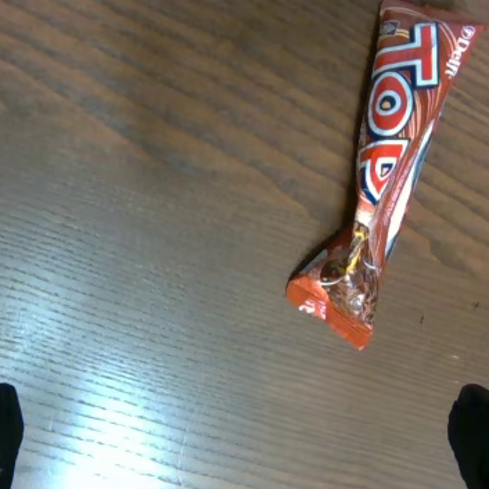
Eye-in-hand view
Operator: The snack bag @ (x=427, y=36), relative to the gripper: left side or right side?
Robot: From what I can see, right.
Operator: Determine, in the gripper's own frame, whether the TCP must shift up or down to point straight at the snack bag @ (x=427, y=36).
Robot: Shift up.
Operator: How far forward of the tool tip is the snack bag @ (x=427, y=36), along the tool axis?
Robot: Something like 167mm.
